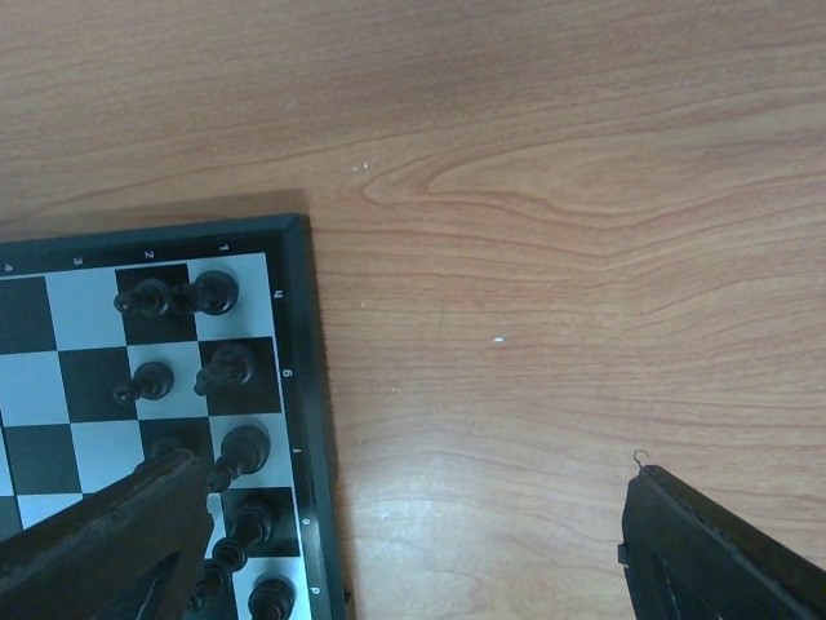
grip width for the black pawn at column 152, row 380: 13 millimeters
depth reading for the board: 215 millimeters
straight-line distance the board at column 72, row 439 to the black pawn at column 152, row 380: 53 millimeters
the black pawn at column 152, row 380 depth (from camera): 200 millimeters
